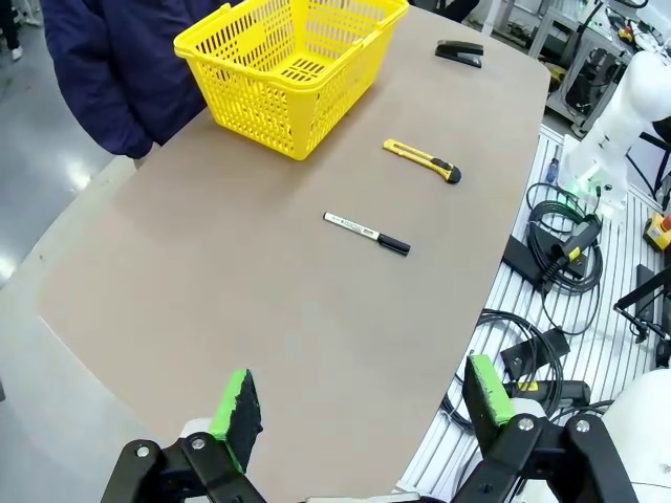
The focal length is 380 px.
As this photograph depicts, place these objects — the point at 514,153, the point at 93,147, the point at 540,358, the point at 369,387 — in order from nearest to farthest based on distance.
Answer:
the point at 369,387, the point at 540,358, the point at 514,153, the point at 93,147

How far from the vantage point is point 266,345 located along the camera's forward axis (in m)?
0.475

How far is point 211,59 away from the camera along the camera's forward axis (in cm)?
45.5

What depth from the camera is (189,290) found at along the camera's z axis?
1.640 feet

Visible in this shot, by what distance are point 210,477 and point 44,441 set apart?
5.364 ft

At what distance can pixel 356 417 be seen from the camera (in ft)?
1.446

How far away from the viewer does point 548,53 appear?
219.7 cm

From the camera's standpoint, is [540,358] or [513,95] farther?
[513,95]

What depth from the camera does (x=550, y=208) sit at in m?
0.790

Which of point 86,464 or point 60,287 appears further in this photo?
point 86,464

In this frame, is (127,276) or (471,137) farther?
(471,137)

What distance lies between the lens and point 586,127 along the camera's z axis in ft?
6.609

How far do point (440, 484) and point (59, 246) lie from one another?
1800mm

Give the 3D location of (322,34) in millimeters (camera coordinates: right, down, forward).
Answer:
(-23, -458, 695)

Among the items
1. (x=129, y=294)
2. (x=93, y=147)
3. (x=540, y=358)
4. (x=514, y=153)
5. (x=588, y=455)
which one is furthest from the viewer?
(x=93, y=147)

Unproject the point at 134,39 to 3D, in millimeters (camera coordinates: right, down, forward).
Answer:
(-377, -410, 567)

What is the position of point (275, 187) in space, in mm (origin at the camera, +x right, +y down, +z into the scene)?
(-92, -108, 589)

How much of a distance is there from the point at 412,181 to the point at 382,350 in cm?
28.7

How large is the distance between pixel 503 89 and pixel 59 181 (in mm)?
2073

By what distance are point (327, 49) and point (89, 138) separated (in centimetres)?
178.1

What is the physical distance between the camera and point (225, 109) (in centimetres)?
57.1

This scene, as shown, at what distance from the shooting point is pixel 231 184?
585mm

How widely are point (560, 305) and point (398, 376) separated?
1.467 ft
